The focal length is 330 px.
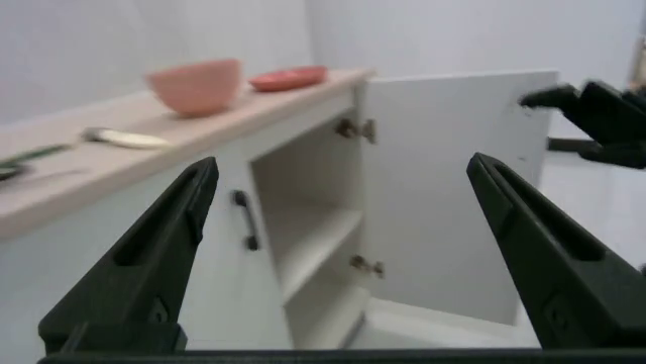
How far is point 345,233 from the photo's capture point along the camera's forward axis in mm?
903

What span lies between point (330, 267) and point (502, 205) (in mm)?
1017

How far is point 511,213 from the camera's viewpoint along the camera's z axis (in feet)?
0.339

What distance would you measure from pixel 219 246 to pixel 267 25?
1.110 m

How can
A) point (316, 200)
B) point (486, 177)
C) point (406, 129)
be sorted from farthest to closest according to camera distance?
1. point (316, 200)
2. point (406, 129)
3. point (486, 177)

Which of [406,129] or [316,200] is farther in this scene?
[316,200]

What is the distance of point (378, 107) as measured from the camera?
80.7 centimetres

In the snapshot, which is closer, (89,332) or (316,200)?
(89,332)

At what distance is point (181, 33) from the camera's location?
104.9 centimetres

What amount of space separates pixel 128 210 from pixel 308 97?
0.375 meters

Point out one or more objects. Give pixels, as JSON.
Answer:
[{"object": "bowl", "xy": [197, 83]}]

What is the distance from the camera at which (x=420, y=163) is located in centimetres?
80.7

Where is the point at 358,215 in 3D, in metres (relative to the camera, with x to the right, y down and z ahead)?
(0.109, 0.092, 0.956)

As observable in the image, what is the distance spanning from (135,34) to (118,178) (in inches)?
30.41

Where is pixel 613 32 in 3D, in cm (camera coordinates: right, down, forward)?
(94.3, -48.3, 106.3)

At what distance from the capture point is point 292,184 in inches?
41.55

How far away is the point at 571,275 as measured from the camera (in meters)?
0.078

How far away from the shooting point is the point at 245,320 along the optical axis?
1.814ft
